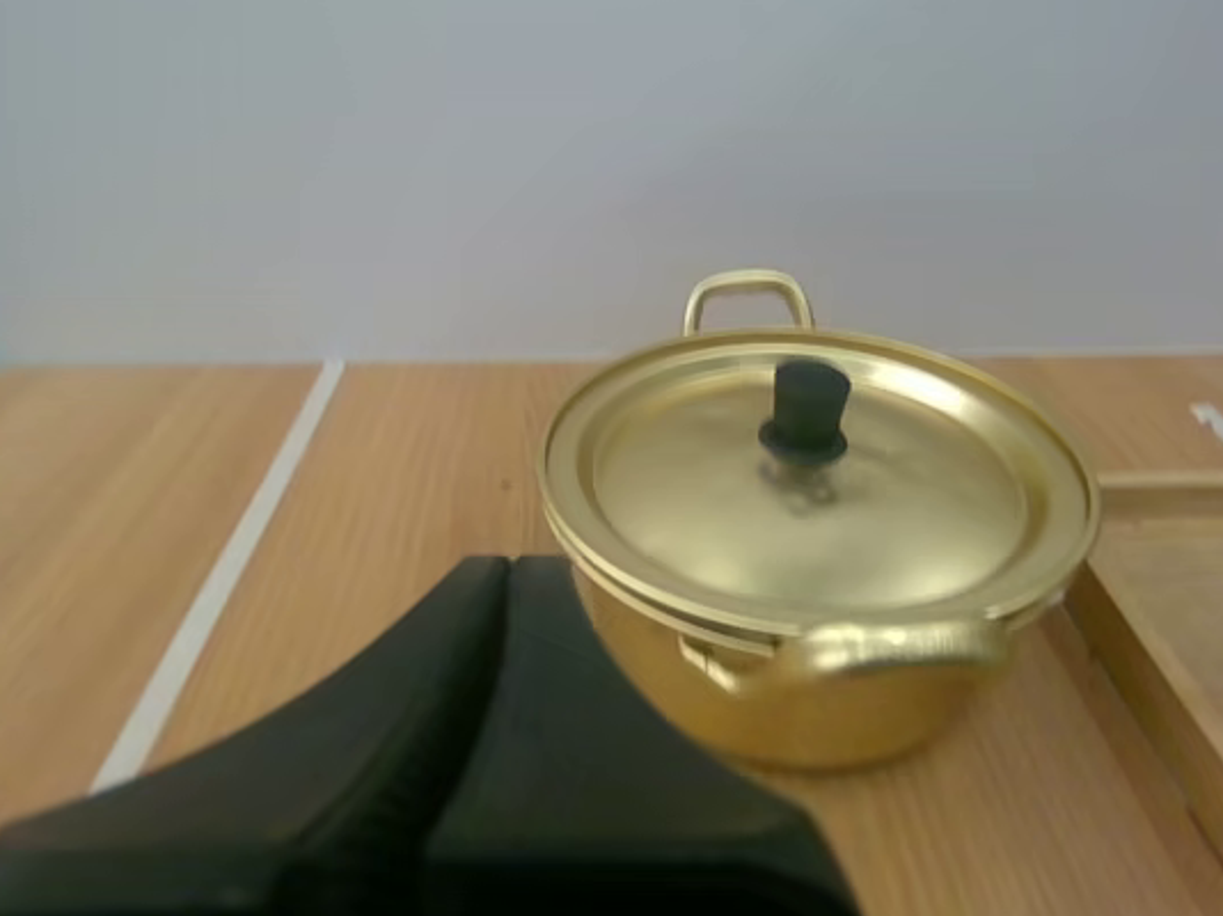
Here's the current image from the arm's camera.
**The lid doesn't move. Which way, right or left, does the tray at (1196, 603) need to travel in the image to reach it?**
Left.

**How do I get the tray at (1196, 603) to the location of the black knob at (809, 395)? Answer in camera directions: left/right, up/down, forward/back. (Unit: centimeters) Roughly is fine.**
15 cm to the left, 7 cm up, 4 cm back.

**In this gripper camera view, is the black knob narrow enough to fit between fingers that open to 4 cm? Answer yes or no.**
Yes.

